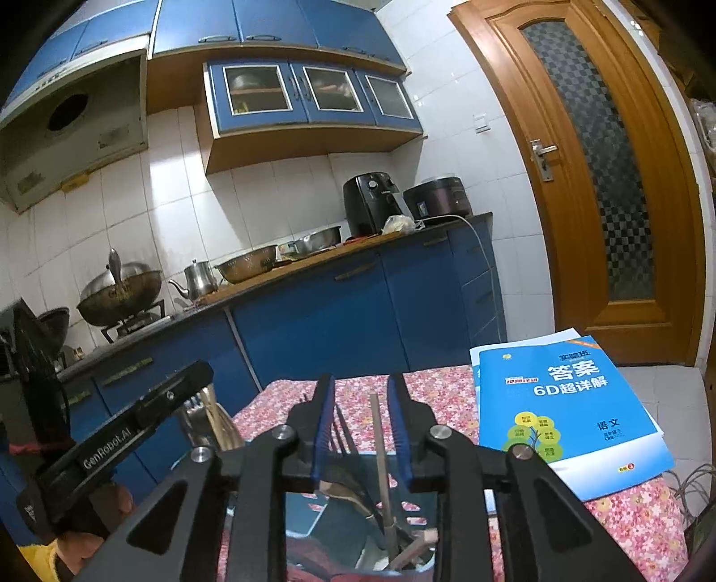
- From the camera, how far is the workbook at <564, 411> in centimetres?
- The camera is 21.3 cm from the workbook at <564, 411>.
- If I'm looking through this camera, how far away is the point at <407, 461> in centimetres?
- Its depth is about 7.3 cm.
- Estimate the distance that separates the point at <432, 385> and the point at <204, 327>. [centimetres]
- roughly 48.3 cm
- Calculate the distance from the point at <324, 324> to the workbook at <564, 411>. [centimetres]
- Looks like 59.6 cm.
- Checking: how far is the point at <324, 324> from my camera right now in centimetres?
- The camera is 72.1 cm from the point at <324, 324>.
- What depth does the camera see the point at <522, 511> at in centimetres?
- Depth: 4.5 cm.
